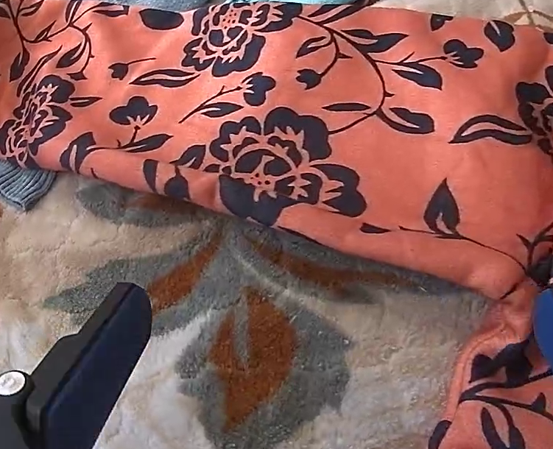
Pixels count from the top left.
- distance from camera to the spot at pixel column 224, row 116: 20.8 cm.
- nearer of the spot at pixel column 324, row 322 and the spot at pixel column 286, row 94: The spot at pixel column 324, row 322.
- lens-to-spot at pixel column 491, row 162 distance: 16.2 cm.
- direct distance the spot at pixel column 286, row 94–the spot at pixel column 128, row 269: 10.5 cm.
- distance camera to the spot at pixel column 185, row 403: 14.3 cm.
